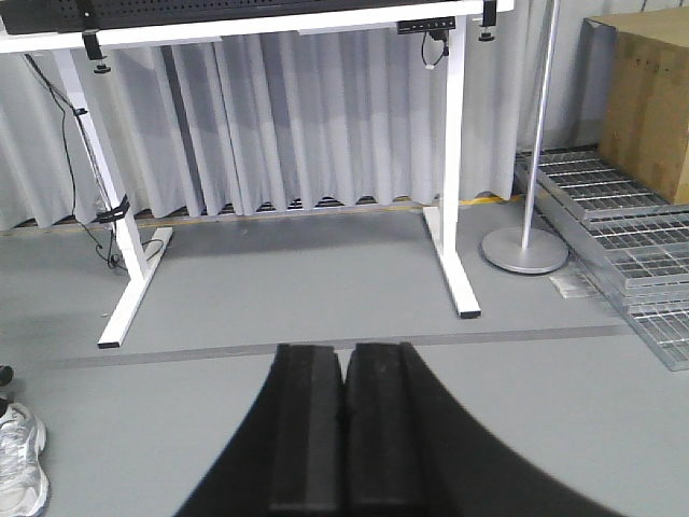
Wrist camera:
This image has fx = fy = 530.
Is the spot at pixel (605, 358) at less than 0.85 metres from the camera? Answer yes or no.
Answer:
no
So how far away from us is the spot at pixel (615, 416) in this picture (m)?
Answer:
Approximately 1.22 metres.
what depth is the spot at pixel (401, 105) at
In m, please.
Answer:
Close to 2.01 metres.
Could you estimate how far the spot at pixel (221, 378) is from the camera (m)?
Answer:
Looks like 1.40 metres.
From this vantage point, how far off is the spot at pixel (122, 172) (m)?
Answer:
Depth: 2.15 metres.
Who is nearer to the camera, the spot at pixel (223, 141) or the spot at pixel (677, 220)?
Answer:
The spot at pixel (677, 220) is closest.
